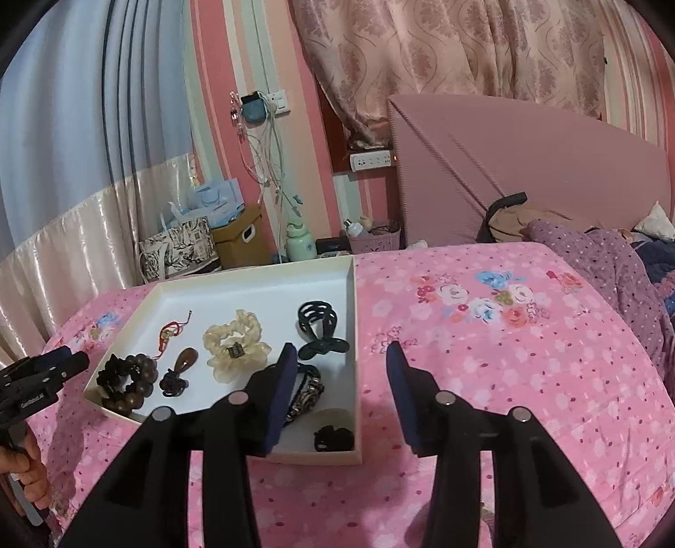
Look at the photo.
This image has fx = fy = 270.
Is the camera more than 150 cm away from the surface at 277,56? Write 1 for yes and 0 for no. 0
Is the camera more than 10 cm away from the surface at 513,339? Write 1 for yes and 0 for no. 1
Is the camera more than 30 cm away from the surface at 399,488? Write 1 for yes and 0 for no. 0
